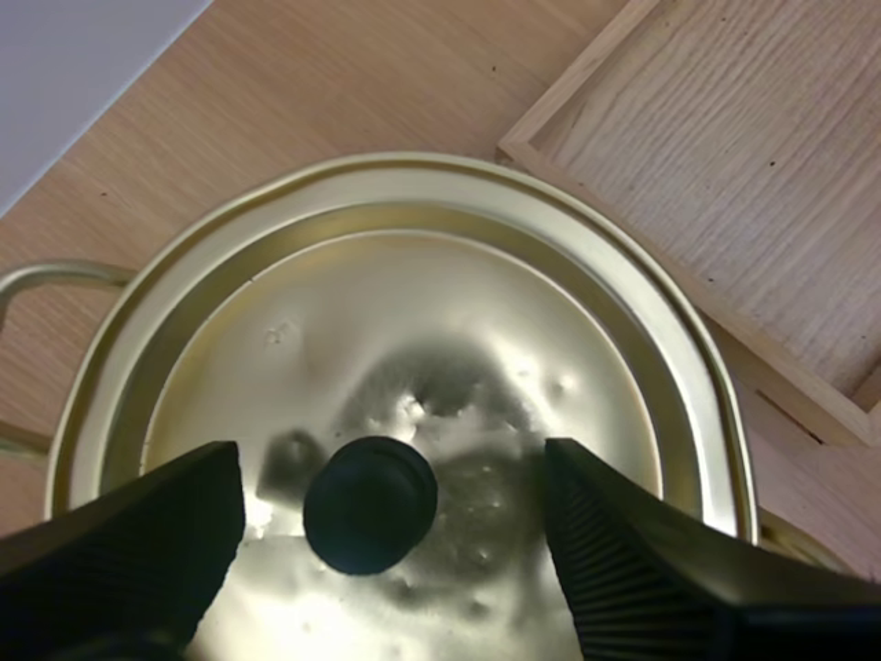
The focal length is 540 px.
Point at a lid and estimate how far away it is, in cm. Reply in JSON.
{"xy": [435, 303], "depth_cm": 13.6}
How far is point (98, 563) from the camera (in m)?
0.071
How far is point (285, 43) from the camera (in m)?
0.227
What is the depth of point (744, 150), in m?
0.201
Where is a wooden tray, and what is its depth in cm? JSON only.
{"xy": [713, 124], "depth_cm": 20.3}
